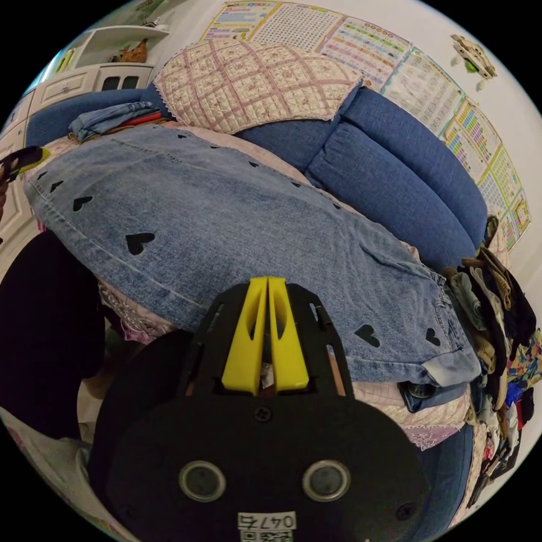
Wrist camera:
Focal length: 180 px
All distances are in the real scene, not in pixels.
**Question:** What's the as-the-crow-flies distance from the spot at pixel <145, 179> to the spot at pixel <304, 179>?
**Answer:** 102.7 cm.

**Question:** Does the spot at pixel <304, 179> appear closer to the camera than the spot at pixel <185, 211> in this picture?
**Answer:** No.

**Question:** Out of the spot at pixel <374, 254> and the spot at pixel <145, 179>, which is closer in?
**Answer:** The spot at pixel <145, 179>.

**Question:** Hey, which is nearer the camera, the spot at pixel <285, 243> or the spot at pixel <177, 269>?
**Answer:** The spot at pixel <177, 269>.

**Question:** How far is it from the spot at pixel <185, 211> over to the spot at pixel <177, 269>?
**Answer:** 22.7 cm.

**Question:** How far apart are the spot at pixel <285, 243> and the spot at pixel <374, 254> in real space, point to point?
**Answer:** 42.1 cm.

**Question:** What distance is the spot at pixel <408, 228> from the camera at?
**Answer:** 112.3 cm.

